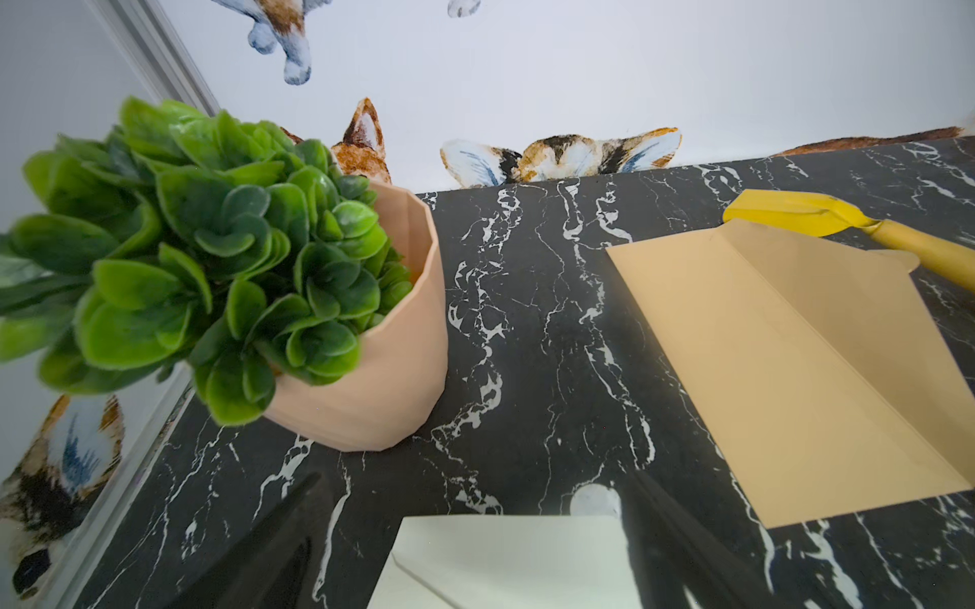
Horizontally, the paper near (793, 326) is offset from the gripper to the right.
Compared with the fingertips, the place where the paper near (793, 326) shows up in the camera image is higher.
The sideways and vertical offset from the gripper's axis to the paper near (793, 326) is 23.3 cm right and 4.3 cm down.
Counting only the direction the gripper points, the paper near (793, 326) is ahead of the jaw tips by 15.2 cm.
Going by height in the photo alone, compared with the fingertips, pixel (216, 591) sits lower.
